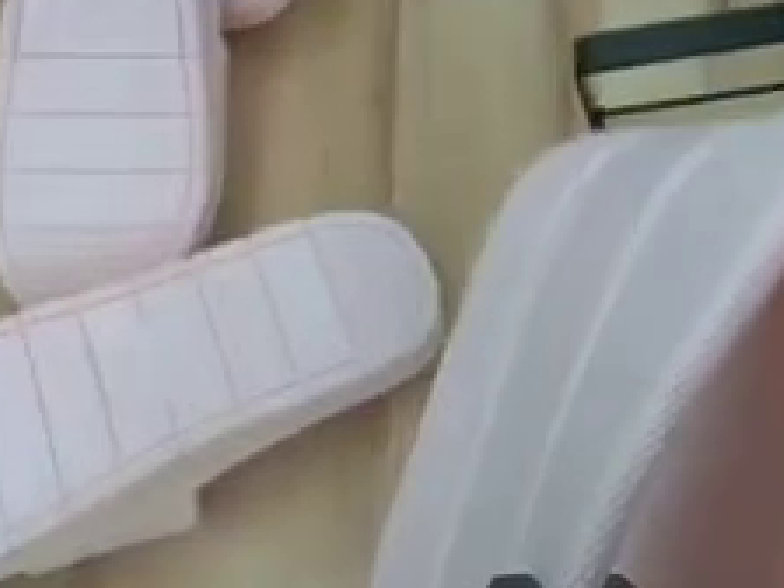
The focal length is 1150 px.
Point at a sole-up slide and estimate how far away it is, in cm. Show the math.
Pixel: (64, 425)
Endpoints: (108, 288), (188, 526)
Apparent span = √((188 − 108)² + (526 − 288)²) = 251 px
Physical span ≈ 10.2 cm
Depth = focal length × physical span / apparent span = 1150 × 10.2 / 251 = 46.7 cm
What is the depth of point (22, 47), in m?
0.490
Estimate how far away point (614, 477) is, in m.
0.106
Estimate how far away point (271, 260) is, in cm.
46.3
